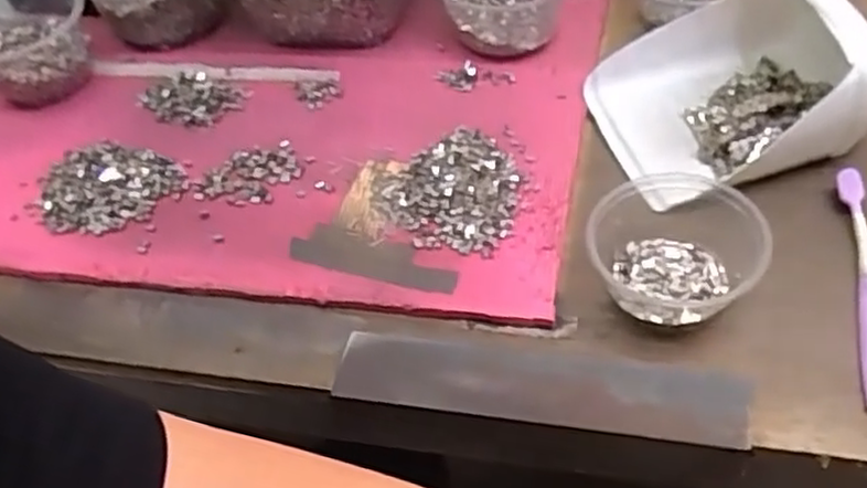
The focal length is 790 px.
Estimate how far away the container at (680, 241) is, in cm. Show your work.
Edge pixels: (585, 245), (773, 245)
Actual span ≈ 12.1 cm
Apparent span = 773 − 585 = 188 px
Distance from the camera = focal length × actual span / apparent span = 790 × 12.1 / 188 = 50.8 cm
